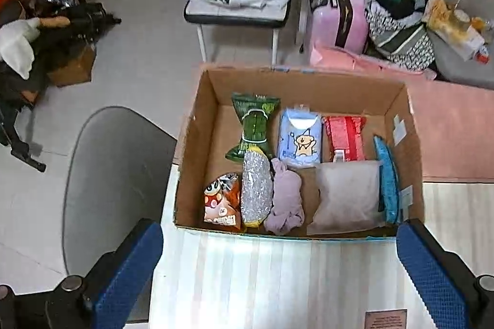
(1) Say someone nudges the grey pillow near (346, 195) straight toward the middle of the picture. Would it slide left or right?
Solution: Left
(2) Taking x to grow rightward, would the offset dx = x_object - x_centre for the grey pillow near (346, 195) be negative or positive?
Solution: Positive
